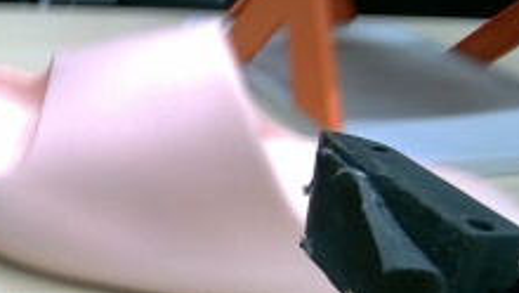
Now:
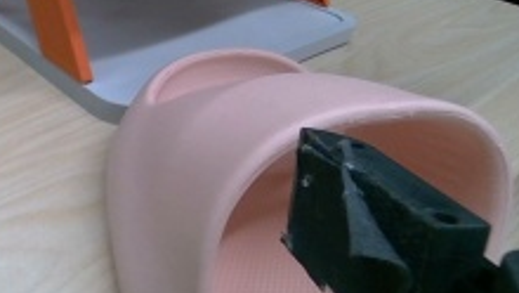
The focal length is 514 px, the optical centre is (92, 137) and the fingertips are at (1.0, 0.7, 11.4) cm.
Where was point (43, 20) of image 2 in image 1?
[302, 76]
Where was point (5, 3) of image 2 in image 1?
[264, 61]
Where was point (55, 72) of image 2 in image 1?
[306, 120]
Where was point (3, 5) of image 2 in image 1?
[262, 63]
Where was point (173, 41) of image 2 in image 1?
[427, 120]
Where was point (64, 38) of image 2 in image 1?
[321, 94]
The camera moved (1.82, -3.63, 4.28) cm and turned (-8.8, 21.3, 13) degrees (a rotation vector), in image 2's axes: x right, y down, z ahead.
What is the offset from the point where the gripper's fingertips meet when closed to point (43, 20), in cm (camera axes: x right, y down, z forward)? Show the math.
Match in image 1: (302, 76)
Lens distortion: small
Corrected for the turn = (302, 76) rotated by (8.8, -21.3, -13) degrees = (78, -22)
Parallax in y = -22 - 20 = -42 px
Pixels from centre = -22 - 137 = -159 px
Depth = (focal length * move down - pixels from centre * move ahead) / parallax = (514 * (-3.63) - (-159) * 4.28) / (-42) = (-1865.82 - (-680.52)) / (-42) = -1185.3 / (-42) = 28.2 cm
Right of the camera = (x - centre x) * depth / focal length = (43 - 92) * 28.2 / 514 = -2.7 cm
Down from the camera = (y - centre y) * depth / focal length = (20 - 137) * 28.2 / 514 = -6.4 cm
Offset = (right, down, depth) - fingertips = (-2.7, -6.4, 28.2) - (1.0, 0.7, 11.4) = (-3.7, -7.1, 16.8) cm
If I closed now, would that point be between the fingertips? no
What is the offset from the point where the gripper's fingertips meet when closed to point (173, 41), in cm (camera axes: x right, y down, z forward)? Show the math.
Match in image 1: (427, 120)
Lens distortion: small
Corrected for the turn = (427, 120) rotated by (8.8, -21.3, -13) degrees = (186, 2)
Parallax in y = 2 - 41 = -39 px
Pixels from centre = 2 - 137 = -135 px
Depth = (focal length * move down - pixels from centre * move ahead) / parallax = (514 * (-3.63) - (-135) * 4.28) / (-39) = (-1865.82 - (-577.8)) / (-39) = -1288.02 / (-39) = 33.0 cm
Right of the camera = (x - centre x) * depth / focal length = (173 - 92) * 33.0 / 514 = 5.2 cm
Down from the camera = (y - centre y) * depth / focal length = (41 - 137) * 33.0 / 514 = -6.2 cm
Offset = (right, down, depth) - fingertips = (5.2, -6.2, 33.0) - (1.0, 0.7, 11.4) = (4.2, -6.9, 21.6) cm
If I closed now, would that point be between the fingertips? no
